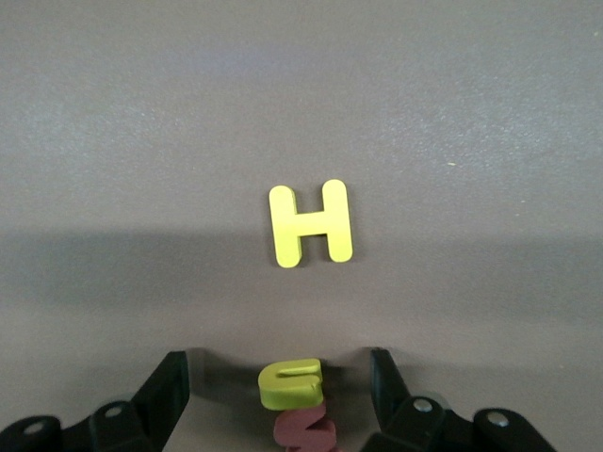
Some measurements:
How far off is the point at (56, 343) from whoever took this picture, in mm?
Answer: 157 mm
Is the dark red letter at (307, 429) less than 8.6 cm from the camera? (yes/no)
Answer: no
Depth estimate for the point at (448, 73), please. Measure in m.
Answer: 0.14 m
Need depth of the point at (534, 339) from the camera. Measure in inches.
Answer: 6 in
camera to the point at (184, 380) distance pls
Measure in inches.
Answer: 6 in
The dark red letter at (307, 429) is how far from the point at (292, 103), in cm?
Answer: 13 cm
